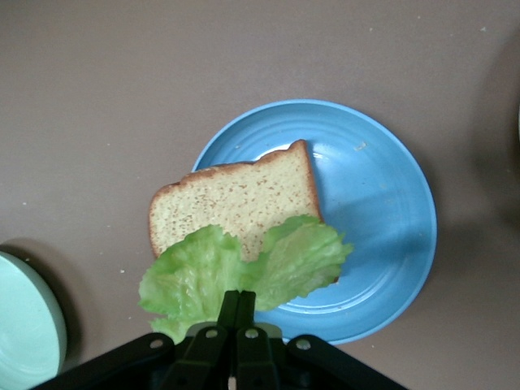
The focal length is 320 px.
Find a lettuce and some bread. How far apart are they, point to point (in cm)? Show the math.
Lettuce: at (244, 268), depth ≈ 16.0 cm
Bread: at (236, 204), depth ≈ 24.7 cm
Offset in the image plane ≈ 3.2 cm
Depth offset = 24.7 - 16.0 = 8.7 cm
Straight-line distance = √(offset in the image plane² + depth offset²) = √(3.2² + 8.7²) = 9.3 cm
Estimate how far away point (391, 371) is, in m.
0.272
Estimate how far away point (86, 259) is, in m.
0.363
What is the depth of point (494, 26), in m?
0.206
